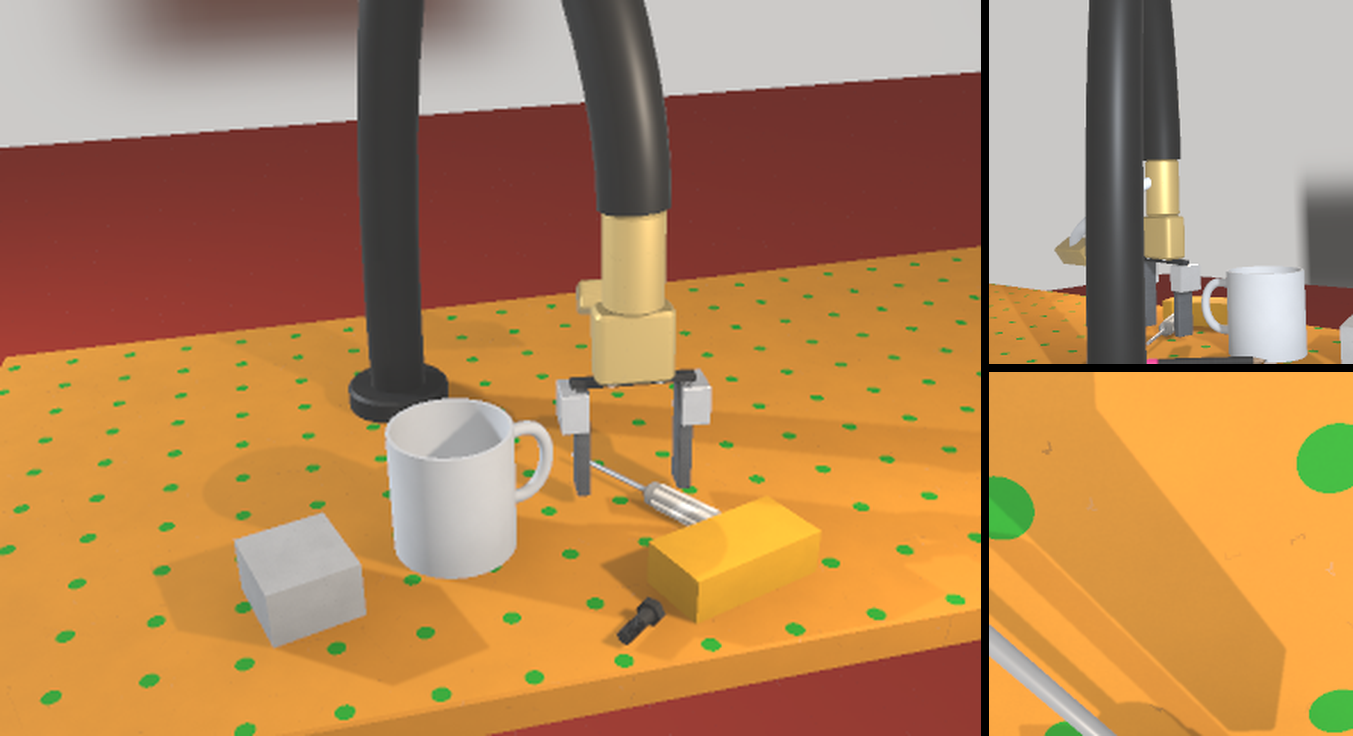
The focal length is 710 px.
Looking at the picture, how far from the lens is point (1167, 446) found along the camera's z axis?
0.374 feet

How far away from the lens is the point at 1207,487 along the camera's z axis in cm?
11.8

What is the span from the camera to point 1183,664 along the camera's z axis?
0.449ft

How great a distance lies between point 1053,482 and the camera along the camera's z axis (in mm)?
116

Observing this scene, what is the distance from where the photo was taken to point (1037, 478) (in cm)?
11.6

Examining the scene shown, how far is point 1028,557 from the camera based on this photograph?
0.406 ft

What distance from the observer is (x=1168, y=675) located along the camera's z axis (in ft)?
0.45

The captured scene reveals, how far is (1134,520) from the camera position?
4.74 inches
